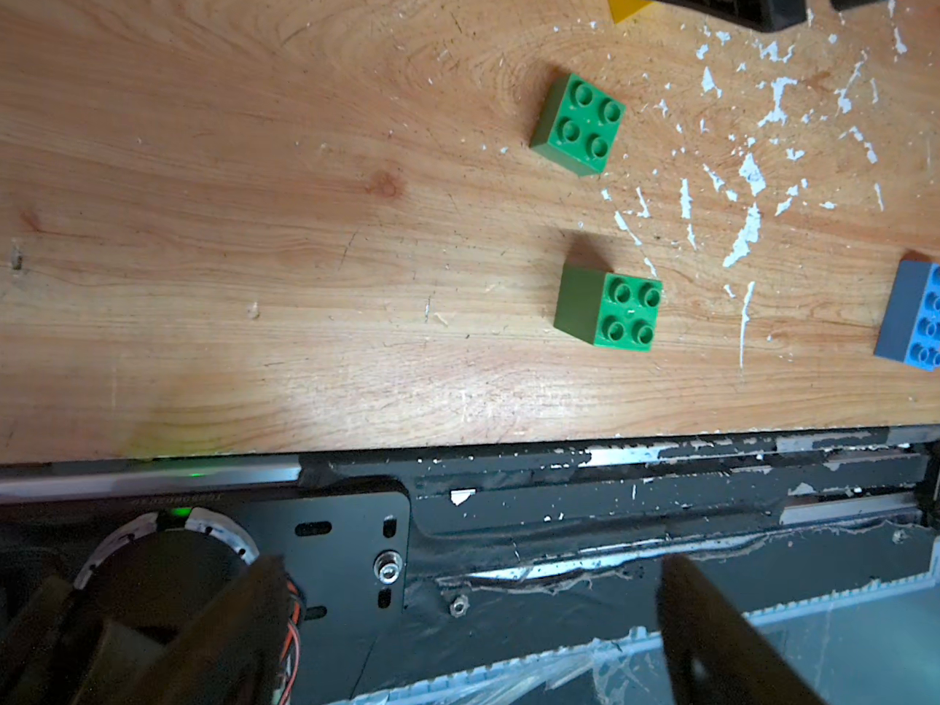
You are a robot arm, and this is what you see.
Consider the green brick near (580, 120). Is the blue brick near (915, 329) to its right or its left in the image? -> right
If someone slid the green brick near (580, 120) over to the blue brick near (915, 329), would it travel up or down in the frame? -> down
